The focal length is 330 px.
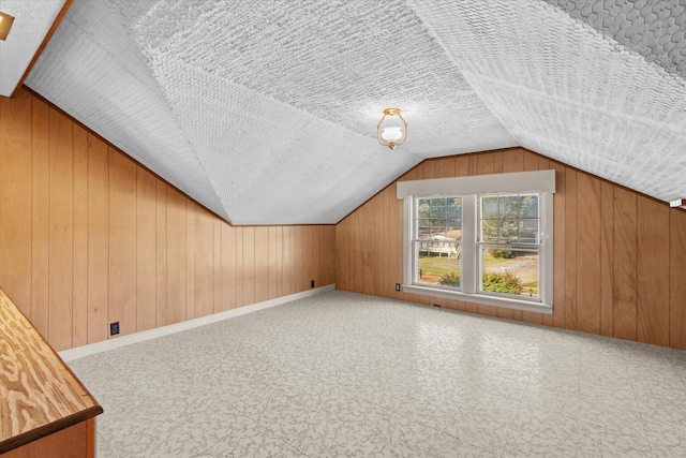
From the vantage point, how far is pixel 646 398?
2.14m

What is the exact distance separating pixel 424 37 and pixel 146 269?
3082 millimetres

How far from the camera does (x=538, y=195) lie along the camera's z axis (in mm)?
3691

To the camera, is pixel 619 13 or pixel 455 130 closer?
pixel 619 13

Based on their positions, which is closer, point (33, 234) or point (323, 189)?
point (33, 234)

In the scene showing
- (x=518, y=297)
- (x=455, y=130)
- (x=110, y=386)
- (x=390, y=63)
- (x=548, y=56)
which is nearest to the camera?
(x=548, y=56)

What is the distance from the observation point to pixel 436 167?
4.30 metres

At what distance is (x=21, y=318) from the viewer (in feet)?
5.65

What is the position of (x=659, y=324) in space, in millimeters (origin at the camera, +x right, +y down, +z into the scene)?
(2939, 885, 3035)

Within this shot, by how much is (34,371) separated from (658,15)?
2.05 metres

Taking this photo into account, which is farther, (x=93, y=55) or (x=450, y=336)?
(x=450, y=336)

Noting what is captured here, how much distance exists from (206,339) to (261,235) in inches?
60.5

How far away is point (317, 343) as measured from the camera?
10.1ft

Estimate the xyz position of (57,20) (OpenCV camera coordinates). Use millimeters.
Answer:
(-1419, -1033, 1625)

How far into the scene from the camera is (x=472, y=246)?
4074 mm

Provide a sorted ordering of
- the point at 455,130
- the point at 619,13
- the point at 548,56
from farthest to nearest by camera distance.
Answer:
1. the point at 455,130
2. the point at 548,56
3. the point at 619,13

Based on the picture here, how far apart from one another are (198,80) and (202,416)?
6.48ft

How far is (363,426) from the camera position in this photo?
72.6 inches

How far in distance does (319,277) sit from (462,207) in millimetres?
2370

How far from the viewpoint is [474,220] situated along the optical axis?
4062mm

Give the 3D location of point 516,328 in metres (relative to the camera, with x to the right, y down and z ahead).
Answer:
(1.84, 1.06, 3.48)

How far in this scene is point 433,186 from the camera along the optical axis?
427 cm

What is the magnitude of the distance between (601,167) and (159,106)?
346cm
